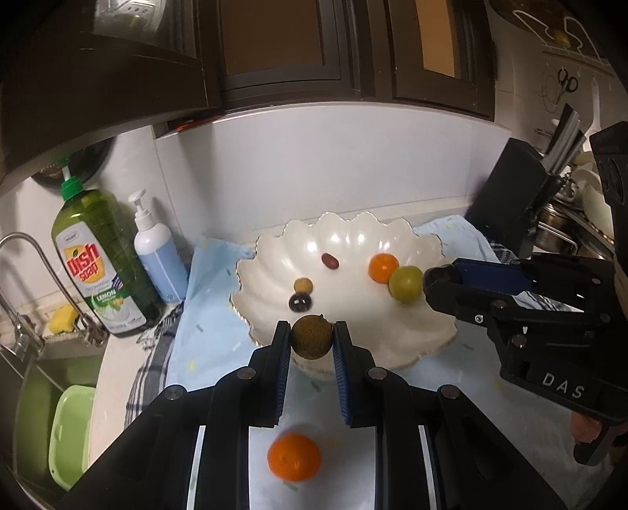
1. Which is nearer to the camera, would you say: pixel (129, 385) or the scalloped bowl at (415, 239)?
pixel (129, 385)
2. Please report the distance between the lens and pixel (303, 60). I need it in meters.
approx. 0.350 metres
3. Please compare pixel (447, 441) and pixel (129, 257) and say which is nearer to the camera.
pixel (447, 441)
4. Which is the more faraway one, pixel (488, 349) or pixel (390, 184)?
pixel (390, 184)
5. How far away does pixel (302, 352) sit from the point where this was shot? I need it in meters.
approx. 0.108 metres
6. Find the real distance, not the image one, between the scalloped bowl at (415, 239) and pixel (390, 184). I need it in meters.
approx. 0.126 metres
7. Estimate how far pixel (488, 349) lies from pixel (302, 352) in the physical scene. I need it in meters.
approx. 0.260 metres
